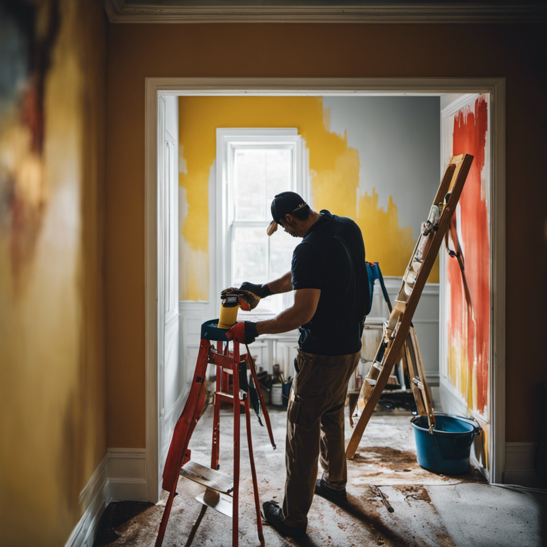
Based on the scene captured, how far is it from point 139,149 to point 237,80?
70 cm

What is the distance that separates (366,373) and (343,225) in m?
2.39

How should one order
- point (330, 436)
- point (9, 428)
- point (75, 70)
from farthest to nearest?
point (330, 436)
point (75, 70)
point (9, 428)

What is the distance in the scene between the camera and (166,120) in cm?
342

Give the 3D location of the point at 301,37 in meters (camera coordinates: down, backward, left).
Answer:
(-1.38, -2.52, -0.16)

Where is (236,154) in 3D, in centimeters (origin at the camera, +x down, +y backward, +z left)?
(-123, -446, 38)

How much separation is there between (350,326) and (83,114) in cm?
169

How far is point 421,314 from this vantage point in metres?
4.34

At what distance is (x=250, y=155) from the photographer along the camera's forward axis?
4469 mm

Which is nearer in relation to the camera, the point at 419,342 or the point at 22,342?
the point at 22,342

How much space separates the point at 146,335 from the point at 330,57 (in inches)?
76.7

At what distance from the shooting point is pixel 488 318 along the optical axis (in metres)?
2.77

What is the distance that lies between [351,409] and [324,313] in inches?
76.6

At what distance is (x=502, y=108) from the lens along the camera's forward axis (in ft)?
8.43

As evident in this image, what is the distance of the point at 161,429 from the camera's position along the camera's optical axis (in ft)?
8.55

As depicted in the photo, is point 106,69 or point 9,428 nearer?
point 9,428

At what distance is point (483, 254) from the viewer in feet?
9.23

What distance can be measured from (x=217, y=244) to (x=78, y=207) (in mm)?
2253

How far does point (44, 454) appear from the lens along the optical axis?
167 cm

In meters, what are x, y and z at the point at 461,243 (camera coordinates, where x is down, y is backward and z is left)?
(-0.22, -3.18, -1.38)

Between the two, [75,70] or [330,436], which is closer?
[75,70]

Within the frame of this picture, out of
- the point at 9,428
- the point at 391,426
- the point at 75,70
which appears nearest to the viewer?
the point at 9,428

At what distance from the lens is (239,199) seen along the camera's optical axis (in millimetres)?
4527
